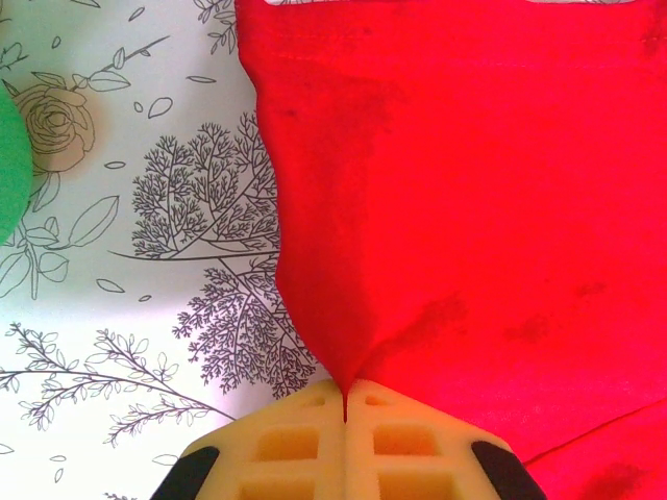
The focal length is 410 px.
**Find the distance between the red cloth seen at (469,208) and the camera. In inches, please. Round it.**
Somewhere near 5 inches.

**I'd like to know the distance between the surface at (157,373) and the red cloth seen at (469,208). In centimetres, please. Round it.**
My estimate is 11 centimetres.

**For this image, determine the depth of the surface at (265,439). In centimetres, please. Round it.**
Around 7 centimetres.

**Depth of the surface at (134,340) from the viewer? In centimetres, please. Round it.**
It's roughly 13 centimetres from the lens.

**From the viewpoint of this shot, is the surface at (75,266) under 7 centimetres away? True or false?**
false

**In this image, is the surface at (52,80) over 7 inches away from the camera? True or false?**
false

